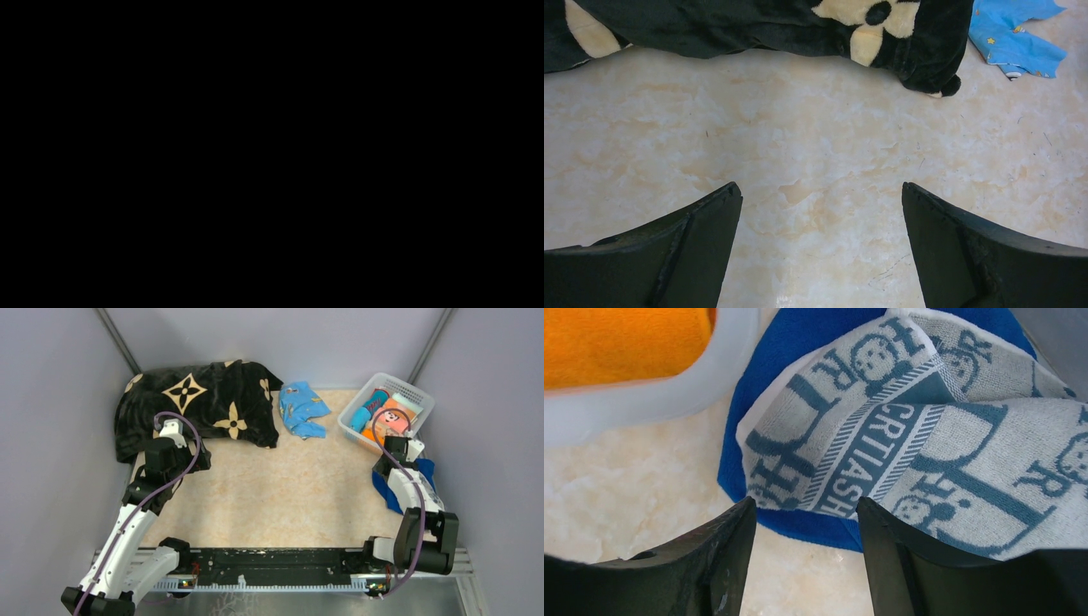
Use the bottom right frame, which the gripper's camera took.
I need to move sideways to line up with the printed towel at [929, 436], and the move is 6.6 centimeters right.
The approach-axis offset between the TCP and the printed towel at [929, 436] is 2.8 centimeters.
